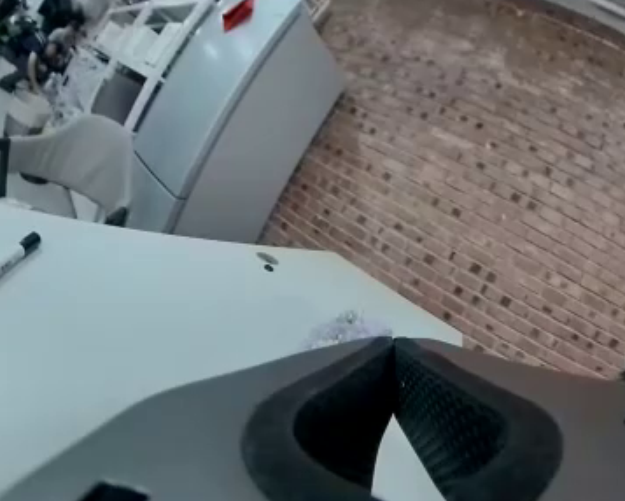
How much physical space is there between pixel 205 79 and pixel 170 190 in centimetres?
43.9

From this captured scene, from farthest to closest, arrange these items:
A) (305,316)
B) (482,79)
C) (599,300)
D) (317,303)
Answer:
(482,79) > (599,300) > (317,303) > (305,316)

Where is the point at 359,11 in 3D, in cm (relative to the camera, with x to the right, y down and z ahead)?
(20.7, -151.2, 126.6)

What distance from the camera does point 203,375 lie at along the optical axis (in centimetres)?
29.8

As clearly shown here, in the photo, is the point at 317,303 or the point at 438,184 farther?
the point at 438,184

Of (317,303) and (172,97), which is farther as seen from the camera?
(172,97)

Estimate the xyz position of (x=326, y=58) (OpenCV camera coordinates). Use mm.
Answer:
(19, -850, 1009)

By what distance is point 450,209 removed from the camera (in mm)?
1025

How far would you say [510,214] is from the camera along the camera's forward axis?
89.5 centimetres

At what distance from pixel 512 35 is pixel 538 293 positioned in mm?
1333

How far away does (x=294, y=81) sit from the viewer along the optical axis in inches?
38.89

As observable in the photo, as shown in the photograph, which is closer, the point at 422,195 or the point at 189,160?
the point at 189,160

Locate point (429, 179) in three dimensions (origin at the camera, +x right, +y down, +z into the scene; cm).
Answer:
(51.8, -31.5, 107.1)

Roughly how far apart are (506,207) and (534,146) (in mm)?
324

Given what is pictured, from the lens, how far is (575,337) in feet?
2.46

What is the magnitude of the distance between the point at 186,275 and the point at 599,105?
1666 millimetres

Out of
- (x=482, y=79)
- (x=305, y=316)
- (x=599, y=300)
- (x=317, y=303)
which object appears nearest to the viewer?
(x=305, y=316)

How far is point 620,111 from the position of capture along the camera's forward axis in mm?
574

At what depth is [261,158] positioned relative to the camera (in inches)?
44.70

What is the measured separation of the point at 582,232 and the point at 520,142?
1.604 ft

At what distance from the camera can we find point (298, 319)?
507mm

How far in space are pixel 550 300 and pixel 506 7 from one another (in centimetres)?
160.2

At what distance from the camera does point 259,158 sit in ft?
3.70
